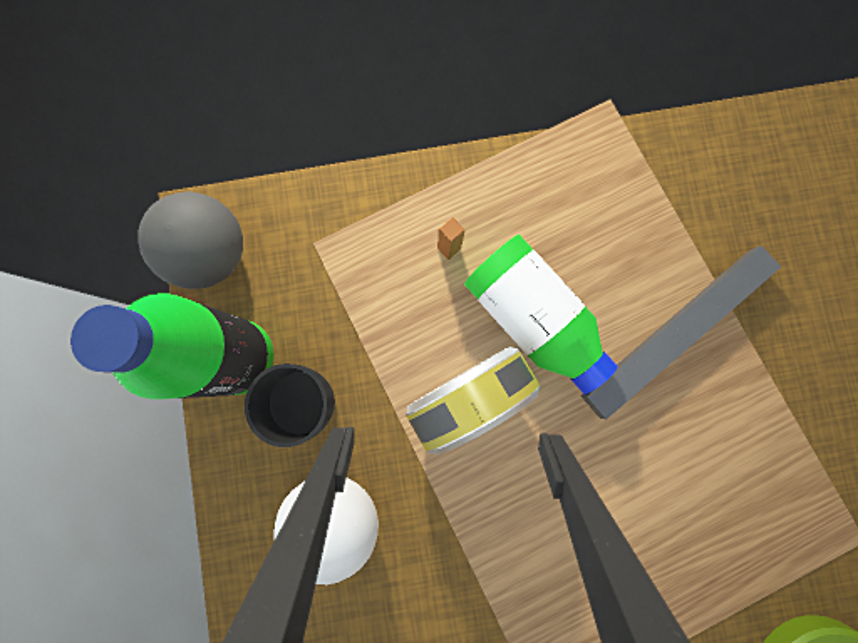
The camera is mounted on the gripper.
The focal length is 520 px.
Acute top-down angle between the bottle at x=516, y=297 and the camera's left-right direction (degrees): 49 degrees
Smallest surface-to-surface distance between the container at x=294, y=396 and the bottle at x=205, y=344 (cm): 0.5 cm
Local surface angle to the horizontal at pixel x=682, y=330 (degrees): 1 degree
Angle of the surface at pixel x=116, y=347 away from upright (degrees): 90 degrees
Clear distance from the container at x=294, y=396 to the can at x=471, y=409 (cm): 5.2 cm
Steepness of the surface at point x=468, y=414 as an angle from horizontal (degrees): 12 degrees
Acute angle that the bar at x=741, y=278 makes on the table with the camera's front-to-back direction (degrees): 51 degrees
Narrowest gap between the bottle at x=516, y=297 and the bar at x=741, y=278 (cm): 0.4 cm
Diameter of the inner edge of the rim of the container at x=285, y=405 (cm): 4.9 cm
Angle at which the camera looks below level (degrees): 83 degrees
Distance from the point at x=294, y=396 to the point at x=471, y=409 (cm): 14.8 cm
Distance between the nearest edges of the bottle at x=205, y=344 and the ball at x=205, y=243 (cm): 2.0 cm
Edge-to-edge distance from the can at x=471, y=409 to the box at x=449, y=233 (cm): 7.9 cm
